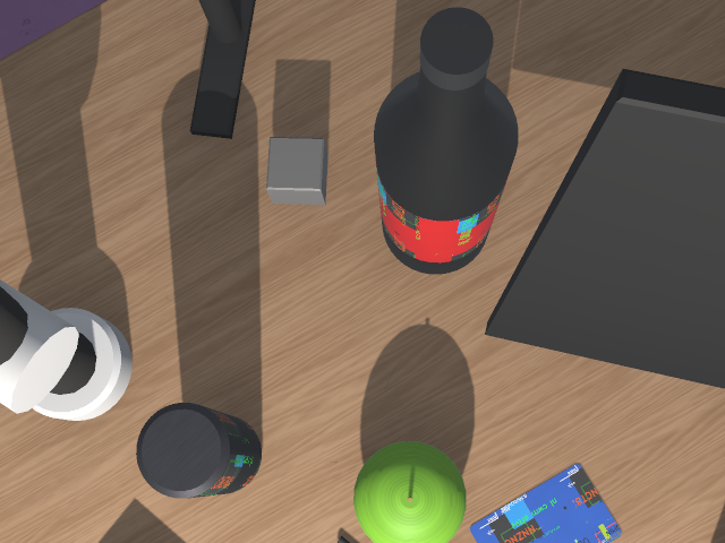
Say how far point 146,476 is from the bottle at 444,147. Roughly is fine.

approximately 25 cm

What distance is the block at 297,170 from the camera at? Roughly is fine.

approximately 68 cm

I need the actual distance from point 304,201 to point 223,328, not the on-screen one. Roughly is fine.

approximately 11 cm

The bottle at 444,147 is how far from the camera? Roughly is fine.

approximately 48 cm

